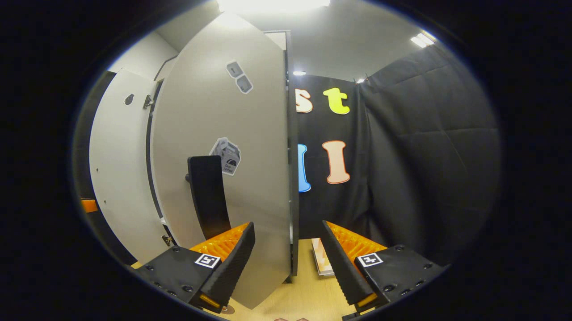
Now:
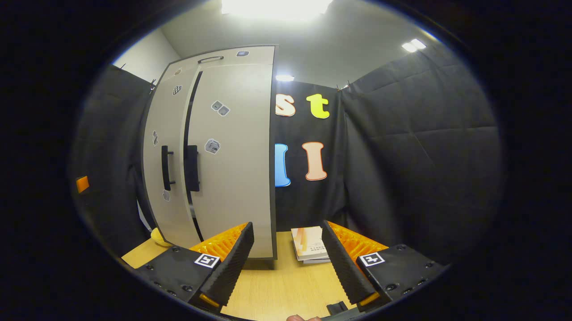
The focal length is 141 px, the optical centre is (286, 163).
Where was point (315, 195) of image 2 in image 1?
[337, 200]
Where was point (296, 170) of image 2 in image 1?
[316, 173]
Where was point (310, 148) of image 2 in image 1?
[331, 148]
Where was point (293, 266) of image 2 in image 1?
[312, 279]
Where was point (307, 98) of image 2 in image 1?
[324, 92]
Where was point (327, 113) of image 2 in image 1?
[347, 108]
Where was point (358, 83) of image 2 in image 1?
[377, 75]
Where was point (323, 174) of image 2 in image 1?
[346, 177]
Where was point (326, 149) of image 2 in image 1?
[349, 148]
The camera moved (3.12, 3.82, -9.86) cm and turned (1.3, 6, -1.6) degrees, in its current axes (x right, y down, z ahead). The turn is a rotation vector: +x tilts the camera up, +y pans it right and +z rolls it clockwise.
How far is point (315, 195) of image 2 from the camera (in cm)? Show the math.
In image 1: (337, 200)
Lens distortion: too large to triangulate
Depth by eye ≈ 102.3 cm
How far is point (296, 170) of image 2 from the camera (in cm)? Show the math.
In image 1: (316, 173)
Lens distortion: small
With the camera's turn undone = (316, 173) rotated by (-1.3, -6, 1.6) degrees = (301, 177)
Disparity in y = 177 - 170 = 7 px, too small to triangulate
Depth by eye ≈ 98.0 cm
